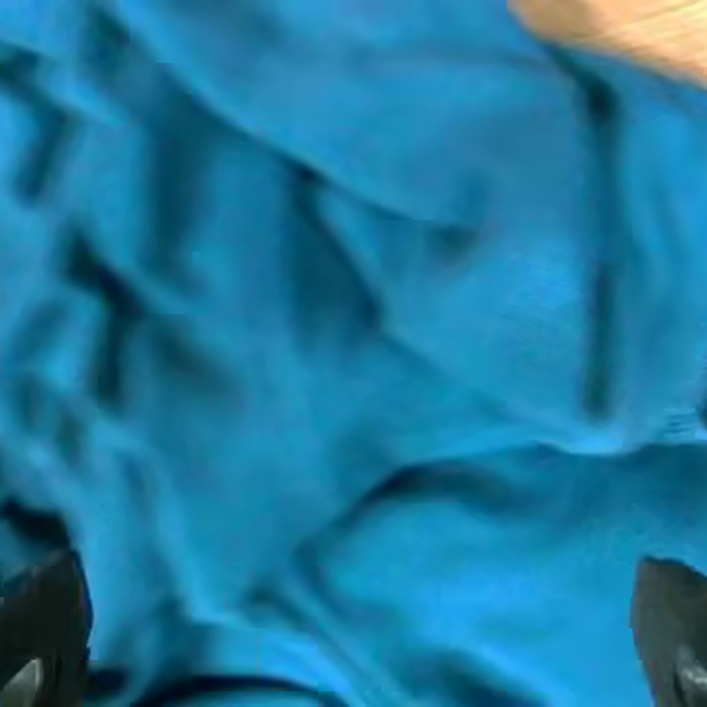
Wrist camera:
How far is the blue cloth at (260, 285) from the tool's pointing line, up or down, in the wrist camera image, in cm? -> up by 1.3 centimeters
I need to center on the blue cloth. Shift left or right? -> left
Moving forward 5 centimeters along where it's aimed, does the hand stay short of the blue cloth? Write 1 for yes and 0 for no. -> 1
